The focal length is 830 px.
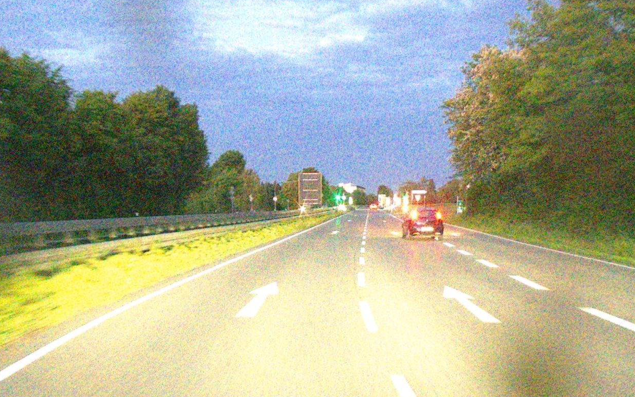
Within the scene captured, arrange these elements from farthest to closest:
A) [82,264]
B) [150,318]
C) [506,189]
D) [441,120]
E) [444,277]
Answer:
1. [441,120]
2. [506,189]
3. [444,277]
4. [82,264]
5. [150,318]

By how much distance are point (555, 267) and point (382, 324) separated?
11696 millimetres

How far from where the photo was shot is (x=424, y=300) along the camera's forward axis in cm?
1374

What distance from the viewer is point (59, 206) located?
5300 cm

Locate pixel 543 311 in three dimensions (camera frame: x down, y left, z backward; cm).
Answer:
(163, -342, -1249)

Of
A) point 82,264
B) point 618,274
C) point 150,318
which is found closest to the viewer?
point 150,318

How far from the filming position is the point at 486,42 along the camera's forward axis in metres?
73.1

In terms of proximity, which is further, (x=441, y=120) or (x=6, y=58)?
(x=441, y=120)

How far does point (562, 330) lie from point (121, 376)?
228 inches

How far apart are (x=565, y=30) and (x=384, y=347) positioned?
145 ft

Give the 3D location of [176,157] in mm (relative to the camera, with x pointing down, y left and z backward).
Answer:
(-3508, 12835, -75045)

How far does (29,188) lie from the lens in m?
47.9

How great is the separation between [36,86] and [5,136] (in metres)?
6.64

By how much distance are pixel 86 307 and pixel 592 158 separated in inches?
1498

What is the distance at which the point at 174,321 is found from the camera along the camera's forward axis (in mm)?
10878

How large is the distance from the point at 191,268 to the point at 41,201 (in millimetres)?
33867

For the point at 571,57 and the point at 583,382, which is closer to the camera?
the point at 583,382

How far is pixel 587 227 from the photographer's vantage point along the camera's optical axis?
4372cm

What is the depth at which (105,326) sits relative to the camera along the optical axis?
1022cm

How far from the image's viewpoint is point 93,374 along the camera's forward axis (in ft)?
24.2

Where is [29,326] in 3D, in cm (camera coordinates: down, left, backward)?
(142, 334, -960)

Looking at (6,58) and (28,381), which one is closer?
(28,381)

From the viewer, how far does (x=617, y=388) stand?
7.08 m
